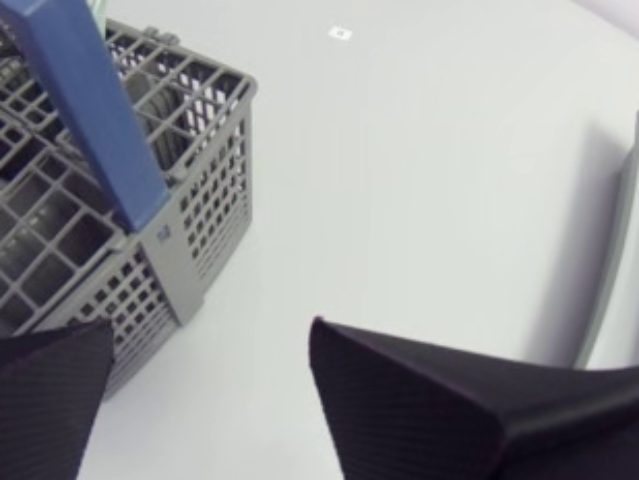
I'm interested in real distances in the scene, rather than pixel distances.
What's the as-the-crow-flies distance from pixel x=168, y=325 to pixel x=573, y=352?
25.2 cm
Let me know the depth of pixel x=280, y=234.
28.9 cm
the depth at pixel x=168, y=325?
23.4 cm
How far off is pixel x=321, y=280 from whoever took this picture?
27.8 cm
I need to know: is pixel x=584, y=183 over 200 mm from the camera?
Yep
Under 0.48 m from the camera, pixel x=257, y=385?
Yep
